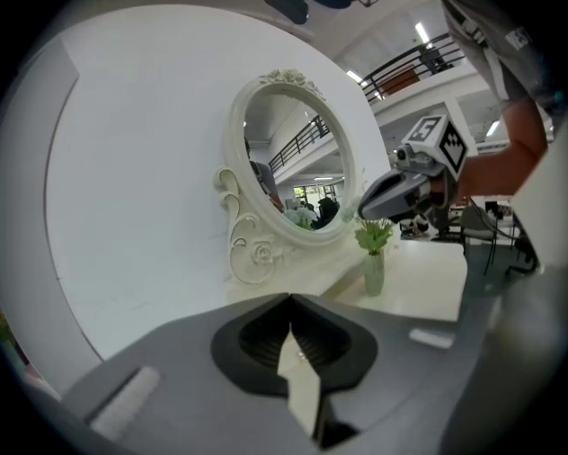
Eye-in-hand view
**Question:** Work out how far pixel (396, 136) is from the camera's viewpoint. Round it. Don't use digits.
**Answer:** two hundred seventy-eight centimetres

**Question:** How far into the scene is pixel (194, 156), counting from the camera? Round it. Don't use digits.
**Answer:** twenty-nine centimetres

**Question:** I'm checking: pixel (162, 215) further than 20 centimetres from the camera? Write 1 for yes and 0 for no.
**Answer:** 1

